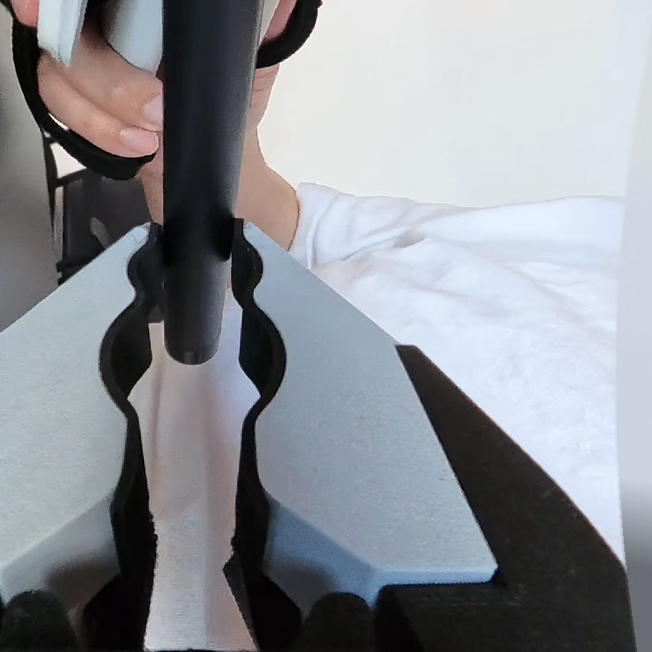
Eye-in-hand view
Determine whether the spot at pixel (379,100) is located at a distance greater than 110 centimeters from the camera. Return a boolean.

true

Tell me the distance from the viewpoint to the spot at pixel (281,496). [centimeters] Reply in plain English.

The z-distance from the camera to the spot at pixel (281,496) is 7.3 centimeters.

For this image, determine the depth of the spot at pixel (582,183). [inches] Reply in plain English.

Along the camera's viewing axis, the spot at pixel (582,183) is 89.9 inches out.

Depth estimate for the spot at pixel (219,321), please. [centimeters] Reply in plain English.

The camera is separated from the spot at pixel (219,321) by 15.1 centimeters.

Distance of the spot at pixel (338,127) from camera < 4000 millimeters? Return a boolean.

true

